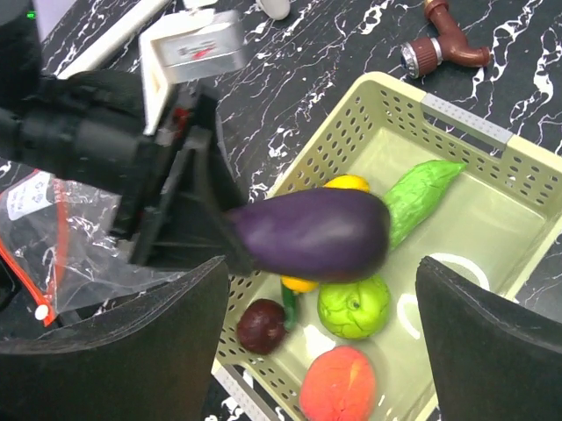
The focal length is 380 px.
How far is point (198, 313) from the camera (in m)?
0.112
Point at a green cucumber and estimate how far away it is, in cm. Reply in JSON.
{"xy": [419, 192], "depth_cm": 34.1}
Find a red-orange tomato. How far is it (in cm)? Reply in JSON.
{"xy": [337, 386], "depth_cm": 29.9}
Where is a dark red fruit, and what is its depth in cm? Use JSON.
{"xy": [261, 325], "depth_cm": 35.2}
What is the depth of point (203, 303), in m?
0.117
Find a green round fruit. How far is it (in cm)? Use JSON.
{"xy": [352, 308], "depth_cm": 30.8}
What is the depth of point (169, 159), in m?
0.220
